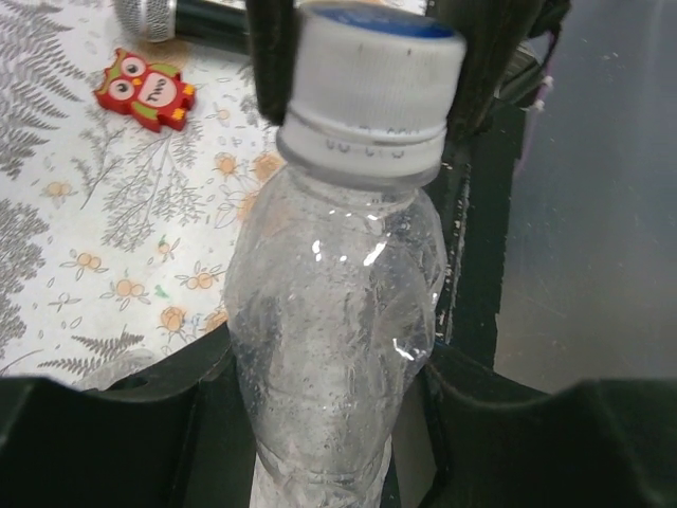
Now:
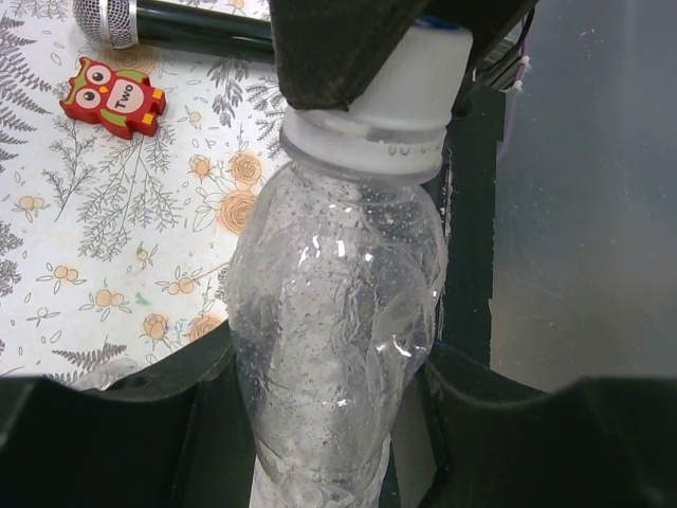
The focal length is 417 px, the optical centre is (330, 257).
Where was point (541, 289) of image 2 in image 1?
[547, 308]
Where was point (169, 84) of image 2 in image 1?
[200, 80]
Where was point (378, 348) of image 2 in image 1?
moved
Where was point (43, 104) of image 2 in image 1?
[76, 91]
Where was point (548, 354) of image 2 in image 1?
[549, 371]
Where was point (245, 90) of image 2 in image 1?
hidden
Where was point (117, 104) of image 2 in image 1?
[149, 97]
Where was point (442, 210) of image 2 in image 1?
[457, 223]
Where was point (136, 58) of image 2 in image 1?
[169, 52]
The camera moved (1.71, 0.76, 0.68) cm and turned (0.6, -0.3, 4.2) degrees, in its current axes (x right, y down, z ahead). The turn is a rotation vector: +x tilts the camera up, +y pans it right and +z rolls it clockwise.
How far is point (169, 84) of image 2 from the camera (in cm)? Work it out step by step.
In image 1: (200, 80)
Lens distortion: small
Without the rotation = (200, 80) rotated by (-0.6, 0.3, -4.2) degrees = (191, 95)
Disparity in x = 191 − 169 = 22 px
Pixels from centre = 191 − 330 = -139 px
Depth = (focal length × move right − pixels from centre × move ahead) ÷ disparity = (417 × 1.71 − (-139) × 0.68) ÷ 22 = (713.07 − (-94.52)) ÷ 22 = 807.59 ÷ 22 = 36.7 cm
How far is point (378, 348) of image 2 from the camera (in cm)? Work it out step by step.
In image 1: it moved, so can't triangulate
Depth ≈ 8.2 cm
